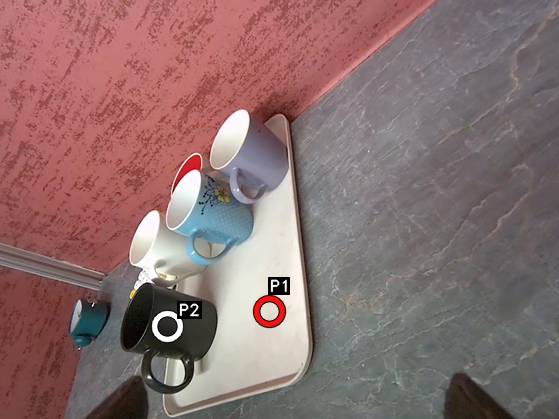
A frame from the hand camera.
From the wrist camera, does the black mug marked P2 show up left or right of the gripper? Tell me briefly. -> For the black mug marked P2, it's left.
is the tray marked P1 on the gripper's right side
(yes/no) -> No.
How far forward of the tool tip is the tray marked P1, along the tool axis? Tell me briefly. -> That'd be 9.4 inches.
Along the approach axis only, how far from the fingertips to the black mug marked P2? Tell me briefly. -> About 9.5 inches along the axis.
